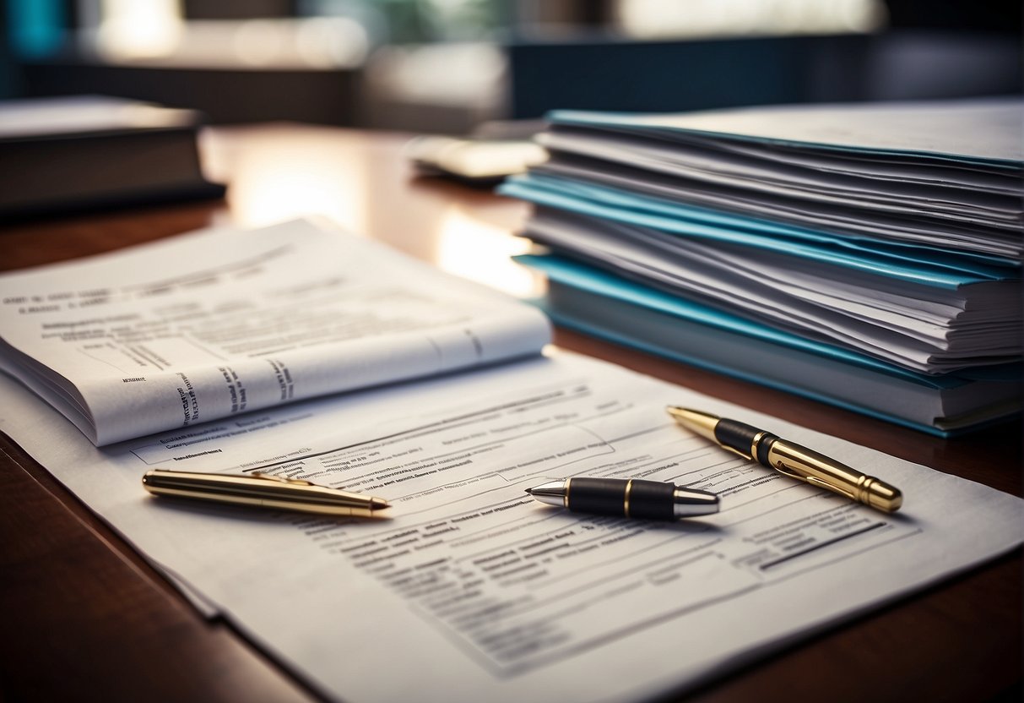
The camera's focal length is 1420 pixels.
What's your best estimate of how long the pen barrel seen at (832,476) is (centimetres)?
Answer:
Maybe 7.6 cm.
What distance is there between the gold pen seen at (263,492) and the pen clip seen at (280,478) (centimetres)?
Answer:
It comes to 2.8 cm.
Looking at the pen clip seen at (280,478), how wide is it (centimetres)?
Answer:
Somewhere near 0.4 cm.
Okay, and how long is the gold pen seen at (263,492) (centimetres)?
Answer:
It's 12.8 cm long.
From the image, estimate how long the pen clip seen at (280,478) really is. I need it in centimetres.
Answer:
Somewhere around 3.5 cm.
